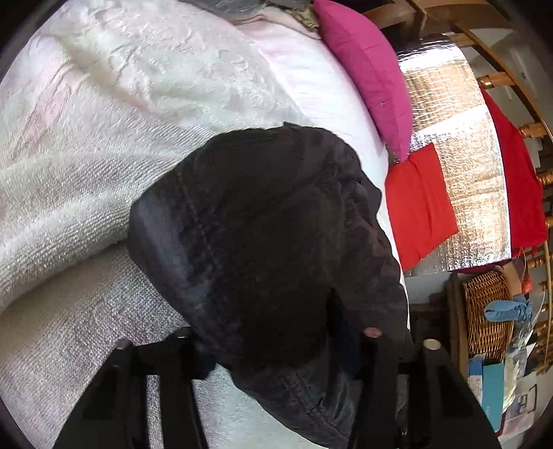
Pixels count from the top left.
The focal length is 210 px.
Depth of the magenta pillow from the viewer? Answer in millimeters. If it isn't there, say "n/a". 281 mm or so.
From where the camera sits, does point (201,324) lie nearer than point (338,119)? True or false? true
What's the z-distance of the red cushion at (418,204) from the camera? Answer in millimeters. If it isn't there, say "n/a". 618 mm, roughly.
